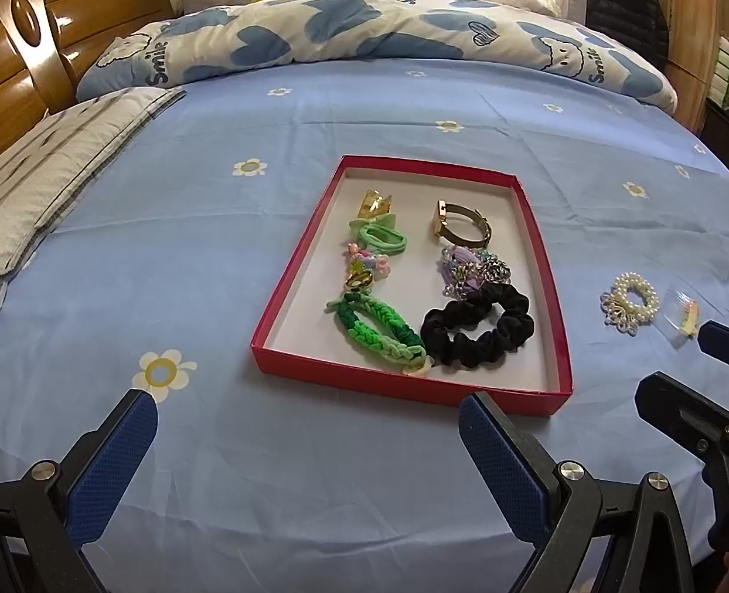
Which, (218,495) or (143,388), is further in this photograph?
(143,388)

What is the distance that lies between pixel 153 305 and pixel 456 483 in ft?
0.89

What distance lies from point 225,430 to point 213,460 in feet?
0.07

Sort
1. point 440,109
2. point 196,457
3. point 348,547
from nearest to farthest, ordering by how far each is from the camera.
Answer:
1. point 348,547
2. point 196,457
3. point 440,109

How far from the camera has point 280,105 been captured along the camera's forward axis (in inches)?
22.70

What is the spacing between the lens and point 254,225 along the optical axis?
0.35m

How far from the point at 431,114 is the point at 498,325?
1.455 feet

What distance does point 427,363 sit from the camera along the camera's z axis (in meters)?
0.23

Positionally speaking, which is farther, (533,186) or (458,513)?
(533,186)

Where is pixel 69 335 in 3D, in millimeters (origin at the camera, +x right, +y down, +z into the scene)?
(-259, 37, 241)

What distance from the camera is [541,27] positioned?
0.80 m

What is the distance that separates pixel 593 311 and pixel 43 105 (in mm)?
1209

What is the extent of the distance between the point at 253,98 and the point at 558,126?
1.959 ft

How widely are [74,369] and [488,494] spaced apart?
314mm

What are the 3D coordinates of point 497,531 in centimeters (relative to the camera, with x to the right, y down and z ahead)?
(8.2, 13.2, 16.6)

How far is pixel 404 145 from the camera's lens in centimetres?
47.5

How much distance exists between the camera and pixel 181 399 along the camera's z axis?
8.45 inches

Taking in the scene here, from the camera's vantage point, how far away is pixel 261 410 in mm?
215

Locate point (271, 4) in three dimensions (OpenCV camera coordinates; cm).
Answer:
(-22.5, -82.4, 75.1)

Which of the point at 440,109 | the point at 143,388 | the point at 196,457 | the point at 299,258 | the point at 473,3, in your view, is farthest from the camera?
the point at 473,3

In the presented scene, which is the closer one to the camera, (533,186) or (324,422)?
(324,422)

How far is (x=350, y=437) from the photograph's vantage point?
0.679 feet

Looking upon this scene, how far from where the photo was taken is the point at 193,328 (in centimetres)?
25.7
